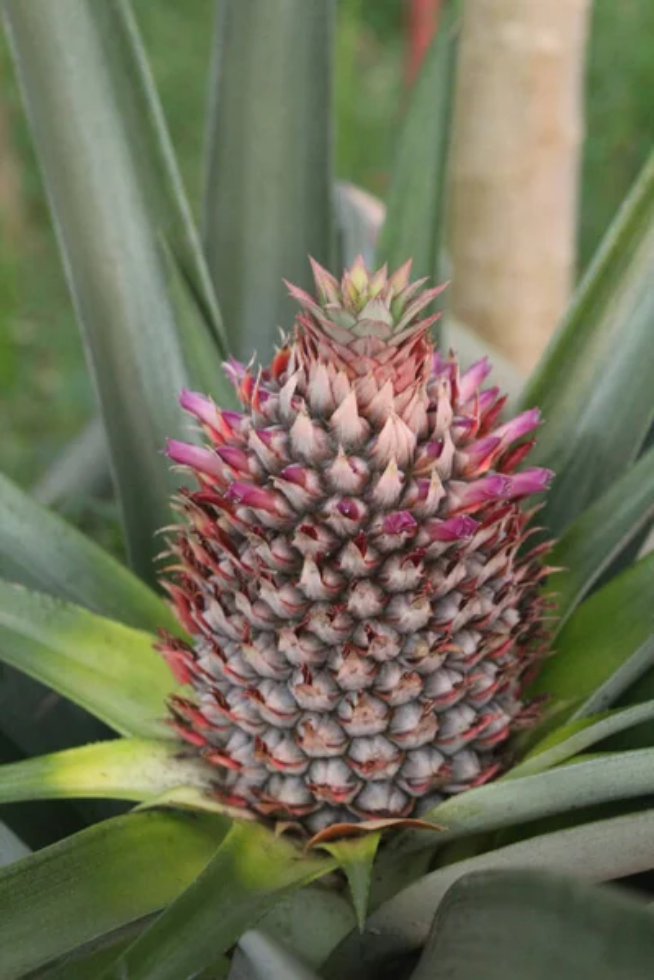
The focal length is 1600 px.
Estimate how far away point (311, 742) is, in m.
0.41
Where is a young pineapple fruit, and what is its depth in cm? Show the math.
Position in the image: (357, 569)
Edges: (337, 819), (362, 260)
Size in the image = sqrt((362 - 337)^2 + (819 - 260)^2) = 560 px
True size: about 14.1 cm
Distance = focal length * true size / size in the image = 1600 * 14.1 / 560 = 40.3 cm
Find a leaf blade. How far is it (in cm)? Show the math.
Position in the image: (357, 868)
Edges: (355, 837), (362, 928)
Size in the image = sqrt((362 - 355)^2 + (928 - 837)^2) = 91 px
True size: about 2.3 cm
Distance = focal length * true size / size in the image = 1600 * 2.3 / 91 = 40.4 cm
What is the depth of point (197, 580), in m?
0.42
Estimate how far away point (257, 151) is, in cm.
51.2
